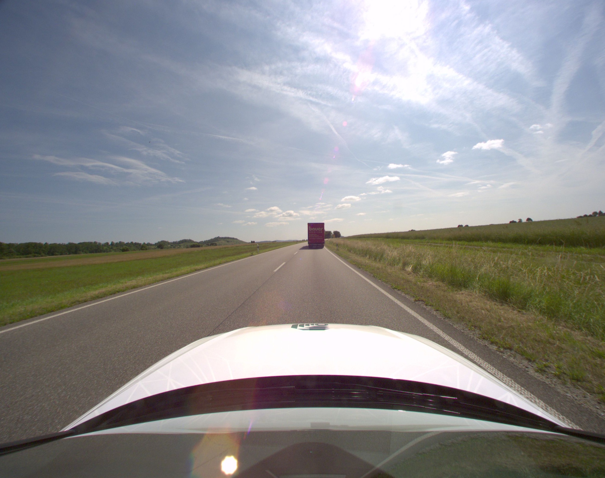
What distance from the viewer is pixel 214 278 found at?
30.4 ft

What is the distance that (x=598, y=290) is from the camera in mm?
4247

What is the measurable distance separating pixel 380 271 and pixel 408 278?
2164 mm

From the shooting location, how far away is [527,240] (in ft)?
46.6

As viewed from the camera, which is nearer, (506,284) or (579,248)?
(506,284)

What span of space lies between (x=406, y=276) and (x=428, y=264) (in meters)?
1.00

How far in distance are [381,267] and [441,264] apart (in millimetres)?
3179

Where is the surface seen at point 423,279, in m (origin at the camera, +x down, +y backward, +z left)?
(1.39, -7.63, -3.94)

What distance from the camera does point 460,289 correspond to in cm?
648

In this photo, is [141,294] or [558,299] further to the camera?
[141,294]

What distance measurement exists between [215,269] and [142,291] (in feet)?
16.5

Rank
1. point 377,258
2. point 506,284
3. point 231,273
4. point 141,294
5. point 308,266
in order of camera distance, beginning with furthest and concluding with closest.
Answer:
1. point 377,258
2. point 308,266
3. point 231,273
4. point 141,294
5. point 506,284

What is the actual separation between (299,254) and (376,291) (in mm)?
15247

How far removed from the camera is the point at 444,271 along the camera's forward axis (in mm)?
7768

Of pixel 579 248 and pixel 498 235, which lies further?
pixel 498 235

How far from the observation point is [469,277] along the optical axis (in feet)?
22.2

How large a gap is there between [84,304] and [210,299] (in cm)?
327

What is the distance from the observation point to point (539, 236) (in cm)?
1374

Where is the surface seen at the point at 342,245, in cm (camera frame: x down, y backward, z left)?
(121, -3370, -527)

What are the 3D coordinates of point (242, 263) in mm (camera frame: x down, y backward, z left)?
(1695, -15269, 4303)

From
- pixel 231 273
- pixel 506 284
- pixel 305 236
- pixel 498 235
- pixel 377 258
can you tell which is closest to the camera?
pixel 506 284

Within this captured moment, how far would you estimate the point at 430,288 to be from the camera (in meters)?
6.55

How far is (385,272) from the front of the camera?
31.8 ft
